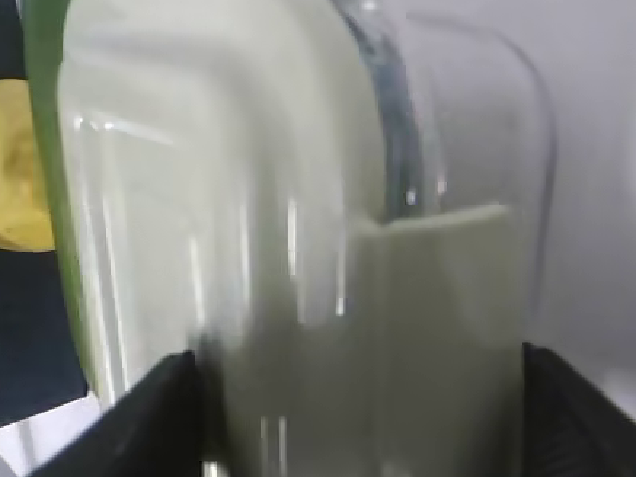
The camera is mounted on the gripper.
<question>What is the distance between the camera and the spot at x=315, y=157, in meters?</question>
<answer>0.088 meters</answer>
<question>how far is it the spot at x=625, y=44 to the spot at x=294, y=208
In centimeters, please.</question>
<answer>6.2 centimeters</answer>
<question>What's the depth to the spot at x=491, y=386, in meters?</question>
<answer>0.098 meters</answer>
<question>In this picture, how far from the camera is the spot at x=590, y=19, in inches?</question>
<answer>4.5 inches</answer>
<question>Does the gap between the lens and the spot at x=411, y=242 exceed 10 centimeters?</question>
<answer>no</answer>
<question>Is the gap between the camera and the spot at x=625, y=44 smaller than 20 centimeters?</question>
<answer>yes</answer>
